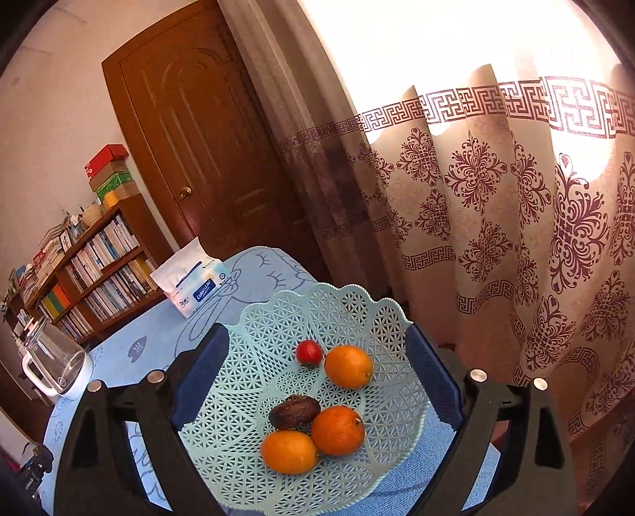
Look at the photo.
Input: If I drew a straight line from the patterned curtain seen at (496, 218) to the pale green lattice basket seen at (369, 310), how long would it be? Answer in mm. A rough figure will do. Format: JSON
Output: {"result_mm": 352}
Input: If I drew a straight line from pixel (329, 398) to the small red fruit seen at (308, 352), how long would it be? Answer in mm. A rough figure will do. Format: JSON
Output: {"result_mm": 49}
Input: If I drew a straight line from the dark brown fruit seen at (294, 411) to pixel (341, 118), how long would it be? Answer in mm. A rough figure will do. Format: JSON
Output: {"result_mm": 849}
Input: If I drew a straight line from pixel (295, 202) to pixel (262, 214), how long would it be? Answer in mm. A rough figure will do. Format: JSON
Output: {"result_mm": 197}
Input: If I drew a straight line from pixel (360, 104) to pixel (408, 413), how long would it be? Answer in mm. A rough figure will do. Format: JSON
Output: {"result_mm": 589}
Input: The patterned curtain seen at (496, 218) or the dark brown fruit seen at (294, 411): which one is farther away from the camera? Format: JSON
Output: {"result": "patterned curtain"}
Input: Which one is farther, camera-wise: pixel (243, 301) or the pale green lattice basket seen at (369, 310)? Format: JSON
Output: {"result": "pixel (243, 301)"}
